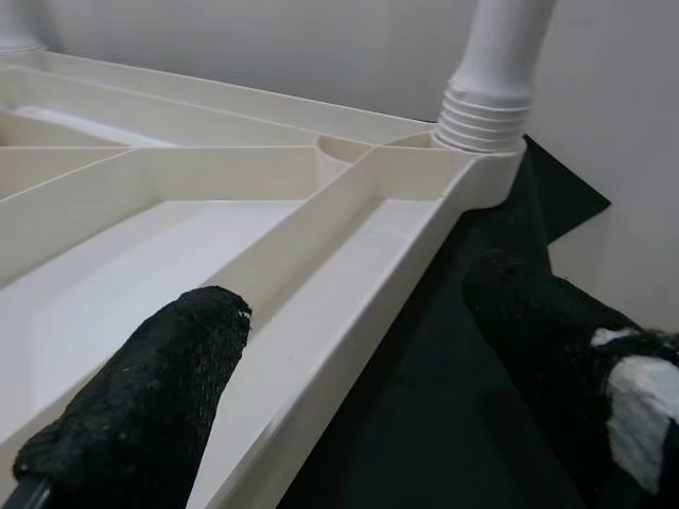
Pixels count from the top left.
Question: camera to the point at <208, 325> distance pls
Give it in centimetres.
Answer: The point at <208, 325> sits about 8.1 centimetres away.

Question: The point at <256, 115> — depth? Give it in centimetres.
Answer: Estimated at 32.3 centimetres.

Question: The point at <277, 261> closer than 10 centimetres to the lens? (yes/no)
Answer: No

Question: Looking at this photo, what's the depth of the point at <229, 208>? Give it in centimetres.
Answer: The depth is 24.7 centimetres.

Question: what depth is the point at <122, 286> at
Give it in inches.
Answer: About 7.5 inches.

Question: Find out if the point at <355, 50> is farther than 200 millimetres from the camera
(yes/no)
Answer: Yes

